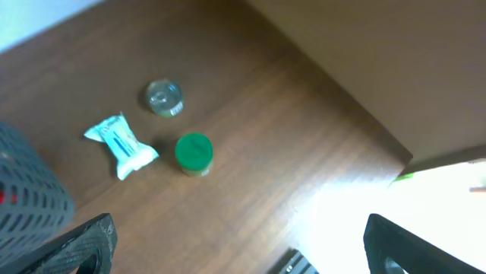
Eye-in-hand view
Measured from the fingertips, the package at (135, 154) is 42.3 centimeters away.
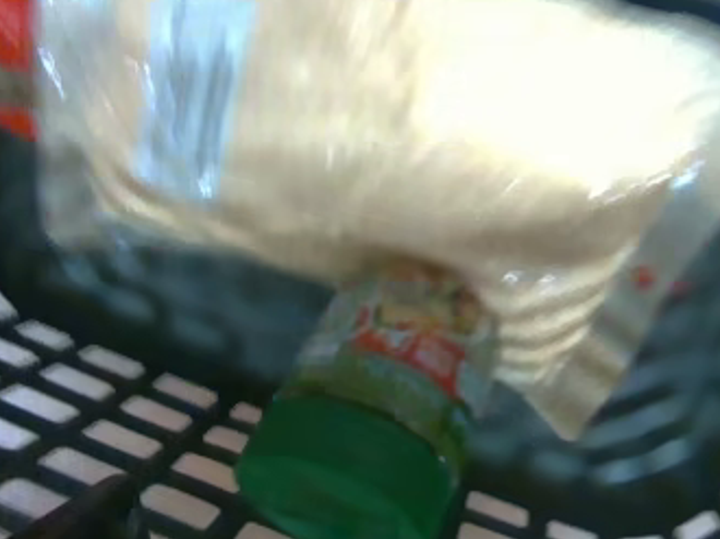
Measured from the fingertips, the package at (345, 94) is 16.4 centimeters away.
